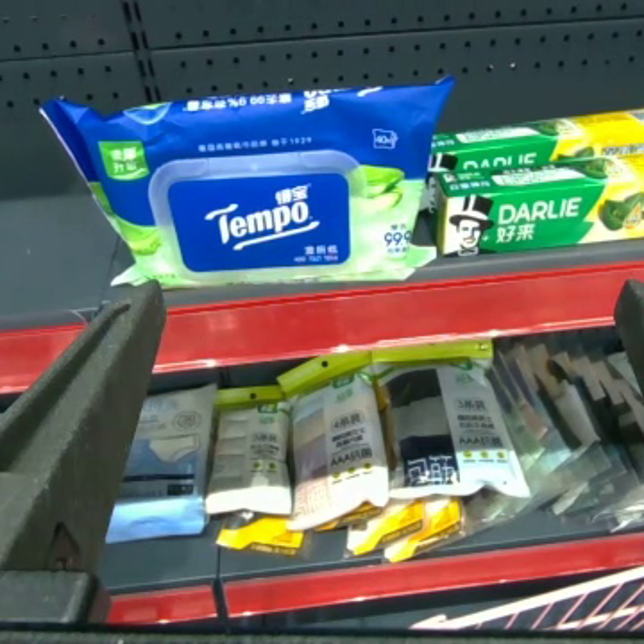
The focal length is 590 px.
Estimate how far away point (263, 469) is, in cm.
71.1
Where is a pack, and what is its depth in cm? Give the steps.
Location: (258, 186)
Edges: (95, 196), (425, 178)
Size in the image = √((425 - 95)² + (196 - 178)²) = 330 px
Real size ≈ 18.9 cm
Depth = focal length × real size / size in the image = 590 × 18.9 / 330 = 33.8 cm
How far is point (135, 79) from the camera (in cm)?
54.4
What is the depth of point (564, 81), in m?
0.604
